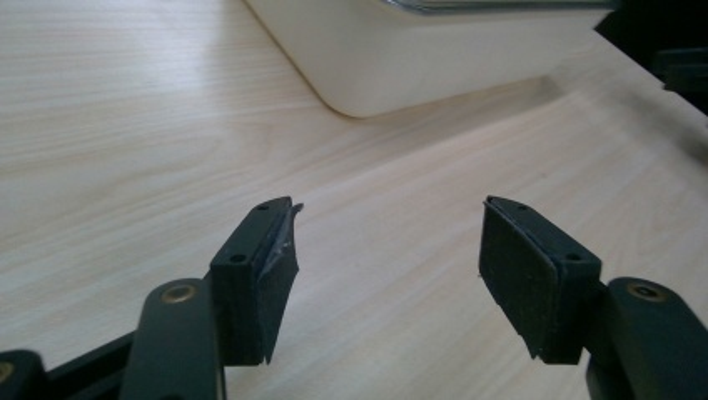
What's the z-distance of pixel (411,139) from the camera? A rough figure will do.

approx. 24 centimeters

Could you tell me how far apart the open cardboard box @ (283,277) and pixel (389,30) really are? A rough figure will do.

I don't see any open cardboard box in this image.

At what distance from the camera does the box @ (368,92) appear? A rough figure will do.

approx. 21 centimeters

